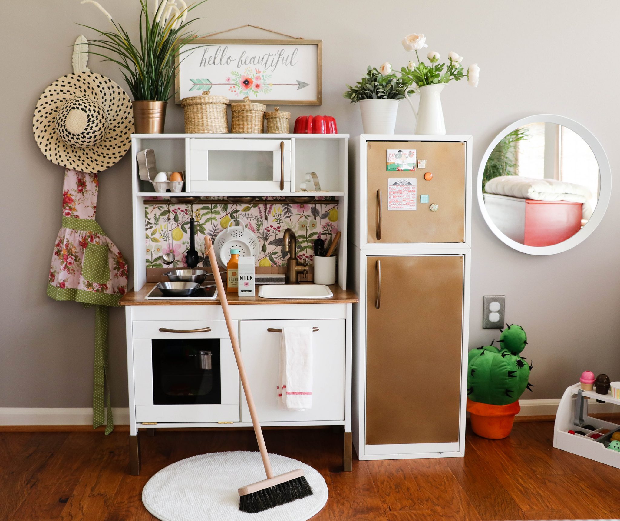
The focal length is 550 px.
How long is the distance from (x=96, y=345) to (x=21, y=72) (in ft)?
4.60

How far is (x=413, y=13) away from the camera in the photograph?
2.75 m

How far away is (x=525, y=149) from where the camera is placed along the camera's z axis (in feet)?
9.45

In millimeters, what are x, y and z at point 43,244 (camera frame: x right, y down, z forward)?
(-1363, -82, 2793)

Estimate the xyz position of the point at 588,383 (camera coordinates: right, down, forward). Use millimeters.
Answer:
(1380, 609, 2703)

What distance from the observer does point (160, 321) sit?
2.36 m

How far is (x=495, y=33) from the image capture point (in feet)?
9.19

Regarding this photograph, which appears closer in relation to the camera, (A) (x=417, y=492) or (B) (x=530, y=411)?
(A) (x=417, y=492)

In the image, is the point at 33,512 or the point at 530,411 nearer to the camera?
the point at 33,512

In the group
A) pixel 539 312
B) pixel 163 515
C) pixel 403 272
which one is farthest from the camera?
pixel 539 312

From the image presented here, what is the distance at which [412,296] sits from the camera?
97.9 inches

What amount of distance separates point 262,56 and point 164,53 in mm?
483

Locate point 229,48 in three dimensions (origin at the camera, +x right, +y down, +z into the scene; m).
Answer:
(-0.40, -1.05, 2.71)

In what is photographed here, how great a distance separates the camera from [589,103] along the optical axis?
2.91 m

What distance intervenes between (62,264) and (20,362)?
0.60 m

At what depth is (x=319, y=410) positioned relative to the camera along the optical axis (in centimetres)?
244

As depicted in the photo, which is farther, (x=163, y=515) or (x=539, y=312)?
(x=539, y=312)

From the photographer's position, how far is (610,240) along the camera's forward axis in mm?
3012

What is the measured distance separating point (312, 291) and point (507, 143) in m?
1.30

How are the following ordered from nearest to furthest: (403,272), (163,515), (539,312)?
1. (163,515)
2. (403,272)
3. (539,312)

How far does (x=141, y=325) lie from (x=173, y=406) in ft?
1.26

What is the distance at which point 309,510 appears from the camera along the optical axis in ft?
7.01

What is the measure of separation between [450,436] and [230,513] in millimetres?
1092
